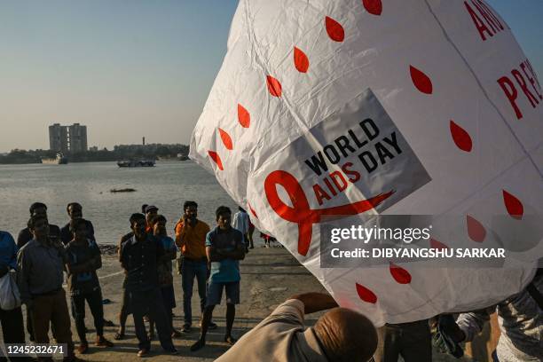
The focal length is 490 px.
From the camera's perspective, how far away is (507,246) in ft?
8.48

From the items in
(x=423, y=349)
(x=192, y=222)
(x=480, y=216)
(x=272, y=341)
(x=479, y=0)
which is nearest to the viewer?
(x=272, y=341)

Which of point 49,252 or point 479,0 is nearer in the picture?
point 479,0

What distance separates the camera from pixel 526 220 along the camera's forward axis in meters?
2.58

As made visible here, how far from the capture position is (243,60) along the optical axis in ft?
9.98

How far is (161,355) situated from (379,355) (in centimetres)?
309

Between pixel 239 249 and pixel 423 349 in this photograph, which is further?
pixel 239 249

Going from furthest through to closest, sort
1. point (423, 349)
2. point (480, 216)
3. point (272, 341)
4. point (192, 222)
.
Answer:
point (192, 222) → point (423, 349) → point (480, 216) → point (272, 341)

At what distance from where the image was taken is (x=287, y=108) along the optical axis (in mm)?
2766

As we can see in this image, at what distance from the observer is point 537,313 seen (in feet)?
9.29

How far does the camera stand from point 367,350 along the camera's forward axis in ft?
6.63

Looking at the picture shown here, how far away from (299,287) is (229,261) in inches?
112

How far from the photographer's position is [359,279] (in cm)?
272

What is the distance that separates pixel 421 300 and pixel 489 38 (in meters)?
1.53

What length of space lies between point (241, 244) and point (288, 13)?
4.11m

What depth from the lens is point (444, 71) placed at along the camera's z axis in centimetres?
261

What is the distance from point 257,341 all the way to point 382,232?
0.94 m

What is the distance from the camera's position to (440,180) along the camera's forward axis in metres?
2.54

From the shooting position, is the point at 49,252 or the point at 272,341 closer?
the point at 272,341

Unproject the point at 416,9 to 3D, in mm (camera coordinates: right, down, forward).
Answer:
(799, -946, 2707)

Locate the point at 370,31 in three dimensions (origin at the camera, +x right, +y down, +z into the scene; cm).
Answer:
(54, -81, 267)

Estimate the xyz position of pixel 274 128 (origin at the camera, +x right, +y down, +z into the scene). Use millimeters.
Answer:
(18, -300, 2789)

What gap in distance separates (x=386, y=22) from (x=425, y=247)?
1.24m
